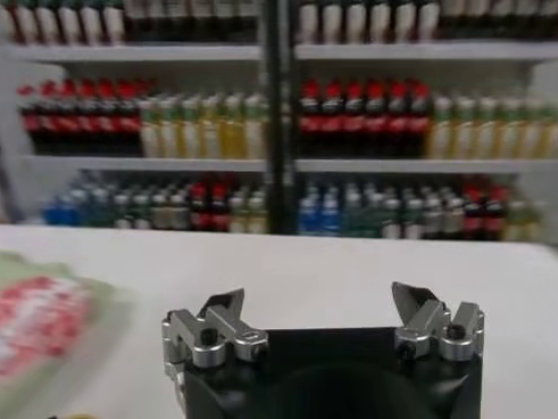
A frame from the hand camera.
far object the surface at column 124, row 251 vs the surface at column 207, row 21: the surface at column 207, row 21
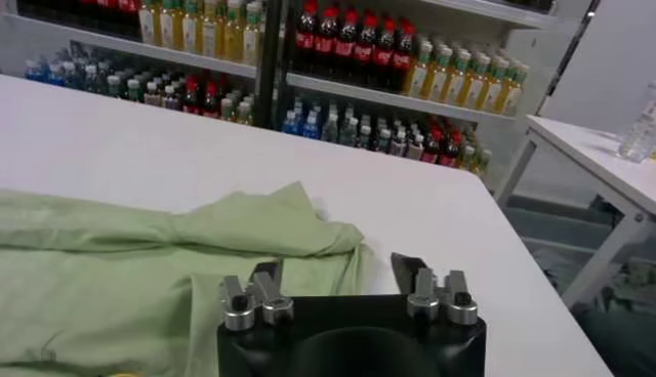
far object the shirt at column 154, row 256 vs the surface at column 637, row 18: the surface at column 637, row 18
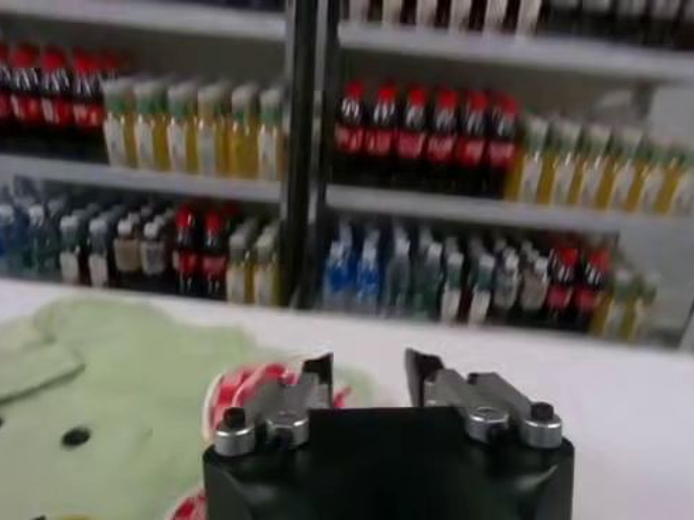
far object the shirt at column 74, row 410 vs the surface at column 542, row 291: the surface at column 542, row 291
